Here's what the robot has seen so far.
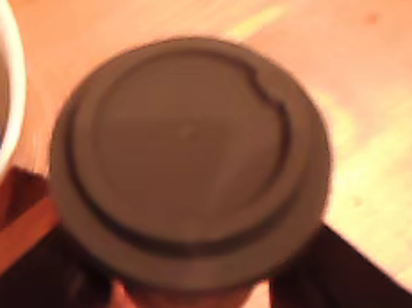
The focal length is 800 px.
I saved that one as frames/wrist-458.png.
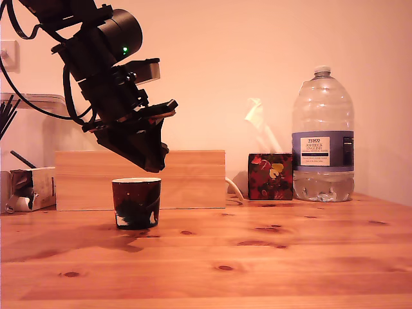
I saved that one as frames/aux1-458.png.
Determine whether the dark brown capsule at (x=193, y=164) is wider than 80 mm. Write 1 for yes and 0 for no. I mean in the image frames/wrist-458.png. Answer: 0
